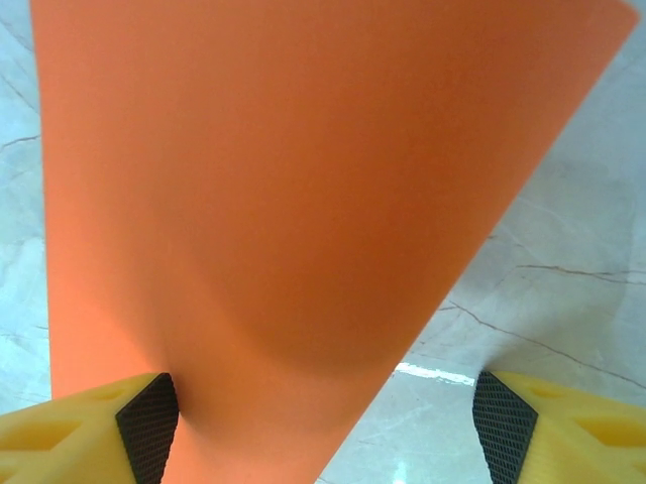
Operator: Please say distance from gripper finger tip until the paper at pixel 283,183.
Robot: about 51 millimeters
